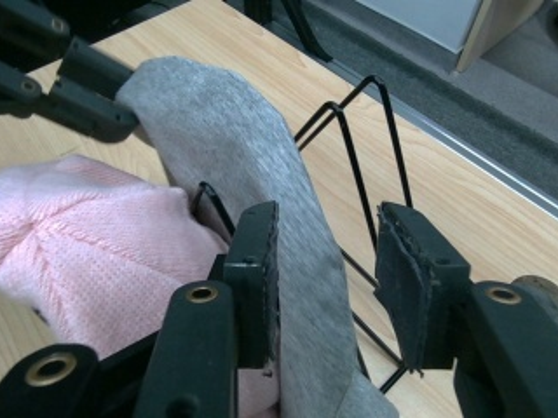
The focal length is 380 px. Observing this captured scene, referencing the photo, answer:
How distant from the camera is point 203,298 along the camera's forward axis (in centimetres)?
6.6

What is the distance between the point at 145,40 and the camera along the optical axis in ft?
1.592

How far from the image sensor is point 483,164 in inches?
43.04

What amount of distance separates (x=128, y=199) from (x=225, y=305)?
8.2 cm

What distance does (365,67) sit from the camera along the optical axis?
135.8cm

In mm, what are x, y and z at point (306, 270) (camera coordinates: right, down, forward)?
(9, 20, 125)

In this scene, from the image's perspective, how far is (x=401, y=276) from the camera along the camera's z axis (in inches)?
3.41

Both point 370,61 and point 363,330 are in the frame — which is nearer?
point 363,330

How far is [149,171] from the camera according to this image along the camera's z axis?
0.369 m

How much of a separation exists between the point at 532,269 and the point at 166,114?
1.000 feet

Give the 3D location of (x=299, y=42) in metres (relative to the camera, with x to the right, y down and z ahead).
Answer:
(0.079, -0.637, 1.442)

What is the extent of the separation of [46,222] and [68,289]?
0.023 metres

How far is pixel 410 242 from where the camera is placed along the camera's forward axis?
8.3 centimetres

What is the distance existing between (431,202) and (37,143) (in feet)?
1.291

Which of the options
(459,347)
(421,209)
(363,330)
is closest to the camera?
(459,347)

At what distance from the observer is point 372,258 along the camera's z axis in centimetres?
31.0

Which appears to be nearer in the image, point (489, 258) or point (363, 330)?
point (363, 330)

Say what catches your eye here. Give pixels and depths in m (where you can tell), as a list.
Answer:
- grey cloth [250, 164]: 0.120 m
- black wire rack [356, 166]
- wooden worktop [466, 201]: 0.339 m
- pink knitted hat [93, 242]: 0.113 m
